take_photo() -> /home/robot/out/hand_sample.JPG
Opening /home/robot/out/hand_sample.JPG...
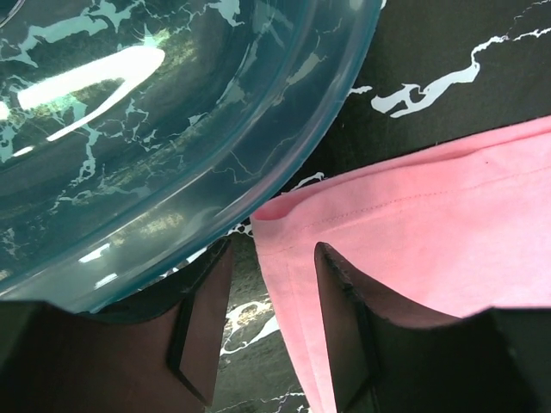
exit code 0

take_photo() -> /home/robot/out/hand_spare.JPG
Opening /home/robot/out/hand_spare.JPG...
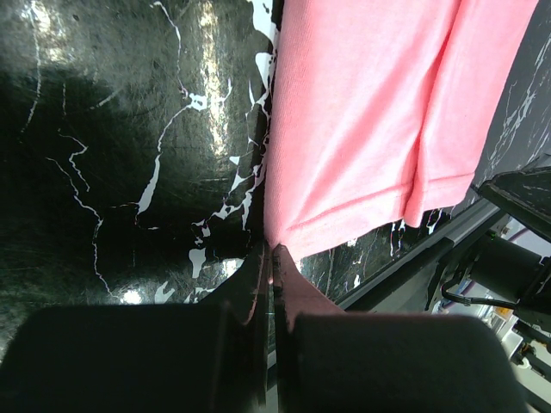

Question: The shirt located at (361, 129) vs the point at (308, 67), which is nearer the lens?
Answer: The point at (308, 67)

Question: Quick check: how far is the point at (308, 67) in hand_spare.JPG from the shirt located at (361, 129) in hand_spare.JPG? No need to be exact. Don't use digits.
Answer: Forty-seven millimetres

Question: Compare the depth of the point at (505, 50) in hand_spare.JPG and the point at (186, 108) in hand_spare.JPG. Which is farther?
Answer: The point at (505, 50) in hand_spare.JPG

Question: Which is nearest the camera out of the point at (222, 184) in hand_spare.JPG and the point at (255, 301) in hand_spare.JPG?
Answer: The point at (255, 301) in hand_spare.JPG

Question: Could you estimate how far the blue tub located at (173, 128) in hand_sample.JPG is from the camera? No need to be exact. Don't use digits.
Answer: One hundred forty-four millimetres

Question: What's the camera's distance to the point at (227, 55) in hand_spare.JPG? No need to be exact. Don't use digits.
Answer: One hundred two millimetres

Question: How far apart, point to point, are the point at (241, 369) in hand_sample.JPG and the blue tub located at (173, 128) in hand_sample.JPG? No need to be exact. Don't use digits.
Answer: One hundred thirty-three millimetres

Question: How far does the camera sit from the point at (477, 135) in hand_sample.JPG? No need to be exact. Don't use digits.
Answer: One hundred sixty-two millimetres

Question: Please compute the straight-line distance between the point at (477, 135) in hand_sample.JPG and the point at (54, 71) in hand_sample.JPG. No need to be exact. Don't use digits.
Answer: One hundred eighty-nine millimetres

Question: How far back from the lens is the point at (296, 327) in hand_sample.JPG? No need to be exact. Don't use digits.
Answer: One hundred eighty-one millimetres

